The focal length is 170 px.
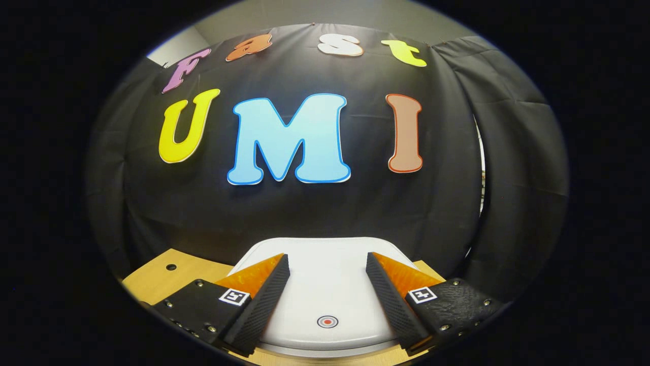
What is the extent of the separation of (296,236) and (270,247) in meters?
0.275

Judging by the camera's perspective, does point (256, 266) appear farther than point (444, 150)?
No

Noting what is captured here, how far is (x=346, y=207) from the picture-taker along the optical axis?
1.560 ft

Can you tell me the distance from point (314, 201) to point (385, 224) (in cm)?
26.8

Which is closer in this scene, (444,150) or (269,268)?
(269,268)

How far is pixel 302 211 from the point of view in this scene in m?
0.460

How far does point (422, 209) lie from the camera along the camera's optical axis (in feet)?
1.763

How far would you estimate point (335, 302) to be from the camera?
0.111 metres

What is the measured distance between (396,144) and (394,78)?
0.313 meters

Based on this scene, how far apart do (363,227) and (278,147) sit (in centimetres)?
38.2

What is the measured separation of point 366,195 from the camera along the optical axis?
1.579ft

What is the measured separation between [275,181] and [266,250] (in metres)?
0.262

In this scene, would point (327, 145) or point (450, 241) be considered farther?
point (450, 241)

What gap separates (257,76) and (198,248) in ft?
2.465

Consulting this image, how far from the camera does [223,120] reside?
39.6 centimetres

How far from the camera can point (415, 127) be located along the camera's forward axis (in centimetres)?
46.5

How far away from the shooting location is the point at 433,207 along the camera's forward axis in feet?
1.760

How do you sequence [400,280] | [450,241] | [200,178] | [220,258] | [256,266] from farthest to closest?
1. [450,241]
2. [220,258]
3. [200,178]
4. [256,266]
5. [400,280]

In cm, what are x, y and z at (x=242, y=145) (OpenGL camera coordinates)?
(-24.1, 13.7, -40.9)

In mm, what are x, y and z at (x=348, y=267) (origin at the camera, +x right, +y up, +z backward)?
(27, -109, -172)

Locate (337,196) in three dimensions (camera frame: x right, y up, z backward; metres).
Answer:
(0.033, -0.031, -0.464)

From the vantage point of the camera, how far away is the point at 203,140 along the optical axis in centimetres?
39.1

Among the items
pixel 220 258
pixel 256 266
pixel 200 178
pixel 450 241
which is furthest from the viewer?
pixel 450 241
